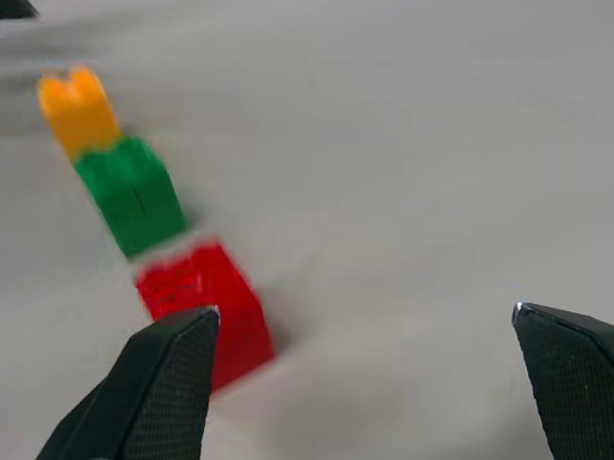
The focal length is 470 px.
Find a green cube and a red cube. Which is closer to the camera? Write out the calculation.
Green cube: pixel (128, 182), depth: about 17.8 cm
Red cube: pixel (204, 278), depth: about 13.8 cm
Depths: 13.8 < 17.8
Closer: red cube
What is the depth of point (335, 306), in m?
0.173
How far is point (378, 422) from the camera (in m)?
0.135
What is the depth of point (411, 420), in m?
0.133
